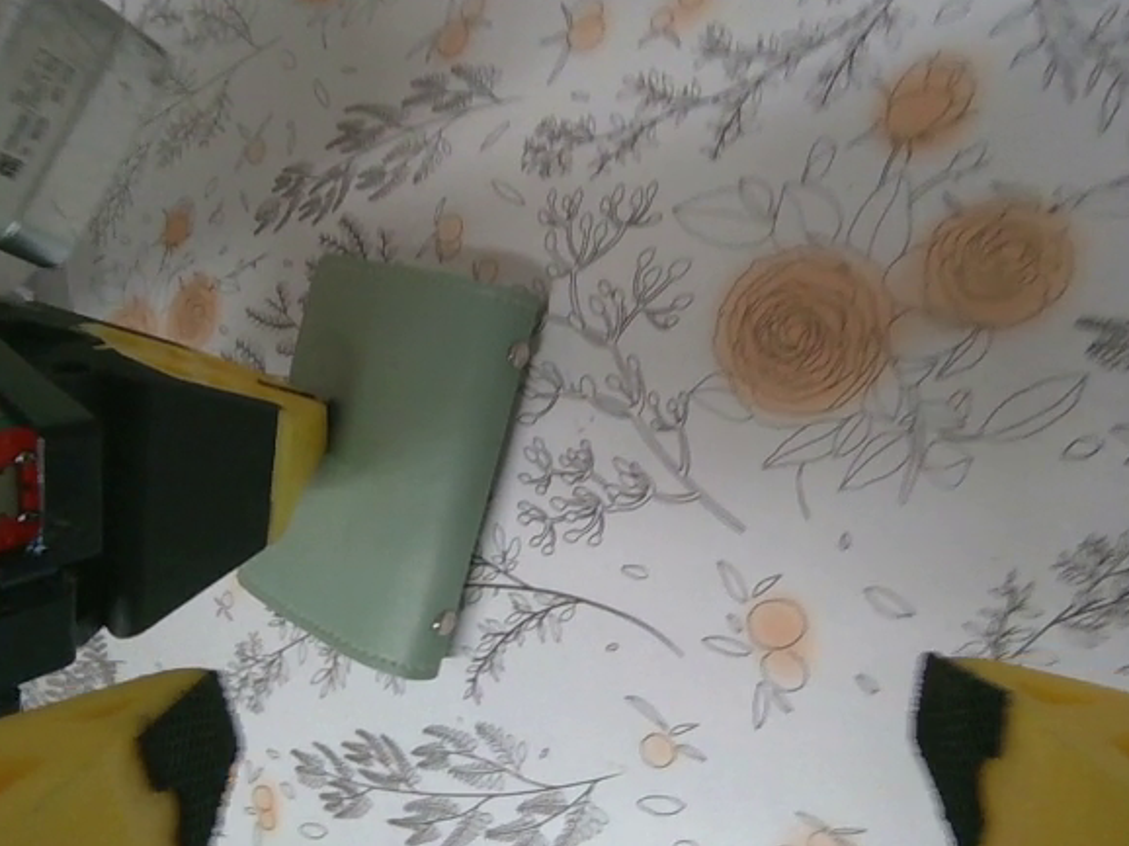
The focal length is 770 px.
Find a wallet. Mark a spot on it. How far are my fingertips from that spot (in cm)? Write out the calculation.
Where the fingertips would meet: at (576, 698), depth ≈ 9.3 cm
Wallet: at (415, 354), depth ≈ 20.5 cm
Ahead = object depth - fingertip depth = 20.5 - 9.3 = 11.2 cm
Right of the fingertips ≈ -4.2 cm
Down from the fingertips ≈ -5.0 cm
Straight-line distance = √(ahead² + right² + down²) = √(11.2² + (-4.2)² + (-5.0)²) = 13.0 cm
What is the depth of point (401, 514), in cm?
20.3
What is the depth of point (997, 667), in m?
0.085
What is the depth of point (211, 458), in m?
0.159
